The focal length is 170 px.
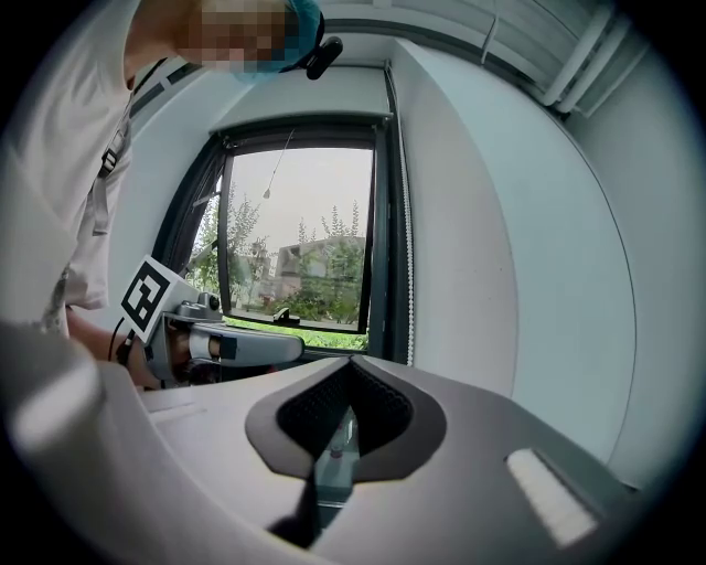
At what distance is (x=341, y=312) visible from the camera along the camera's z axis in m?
0.688

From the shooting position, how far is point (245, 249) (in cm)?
63.3

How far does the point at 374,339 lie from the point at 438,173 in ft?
1.112

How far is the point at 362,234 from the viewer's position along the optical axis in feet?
2.053

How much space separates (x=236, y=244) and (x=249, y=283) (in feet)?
0.586

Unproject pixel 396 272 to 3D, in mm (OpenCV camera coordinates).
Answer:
(90, -18, 353)

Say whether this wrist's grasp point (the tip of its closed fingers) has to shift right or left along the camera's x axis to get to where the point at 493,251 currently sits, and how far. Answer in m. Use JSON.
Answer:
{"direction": "right", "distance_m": 0.136}

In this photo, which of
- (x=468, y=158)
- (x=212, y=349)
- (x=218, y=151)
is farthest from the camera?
(x=218, y=151)

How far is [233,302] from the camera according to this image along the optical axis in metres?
0.679

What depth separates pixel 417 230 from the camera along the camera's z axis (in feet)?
1.096

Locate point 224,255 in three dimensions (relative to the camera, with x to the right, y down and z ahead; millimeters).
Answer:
(-575, -111, 625)

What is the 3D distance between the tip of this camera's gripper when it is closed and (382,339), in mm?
262

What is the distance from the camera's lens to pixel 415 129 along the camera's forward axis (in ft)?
1.061

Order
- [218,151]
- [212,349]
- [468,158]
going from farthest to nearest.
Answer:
[218,151], [468,158], [212,349]

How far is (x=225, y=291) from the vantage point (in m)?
0.660

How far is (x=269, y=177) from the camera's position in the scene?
0.577m

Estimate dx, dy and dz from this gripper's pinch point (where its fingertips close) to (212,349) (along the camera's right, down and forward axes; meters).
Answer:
(-0.118, 0.007, 0.008)

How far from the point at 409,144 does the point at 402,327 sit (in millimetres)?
476

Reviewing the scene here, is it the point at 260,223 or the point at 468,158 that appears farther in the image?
the point at 260,223

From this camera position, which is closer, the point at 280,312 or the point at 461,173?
the point at 461,173

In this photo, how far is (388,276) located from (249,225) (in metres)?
0.607

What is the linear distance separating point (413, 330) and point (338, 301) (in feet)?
1.342

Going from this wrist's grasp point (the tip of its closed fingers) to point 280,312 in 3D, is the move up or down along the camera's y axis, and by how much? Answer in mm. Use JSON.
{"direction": "down", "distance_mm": 79}

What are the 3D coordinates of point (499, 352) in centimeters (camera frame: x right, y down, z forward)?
(12.2, 6.1, 10.9)

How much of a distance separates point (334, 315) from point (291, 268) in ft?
0.856

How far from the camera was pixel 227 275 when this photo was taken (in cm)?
65.1
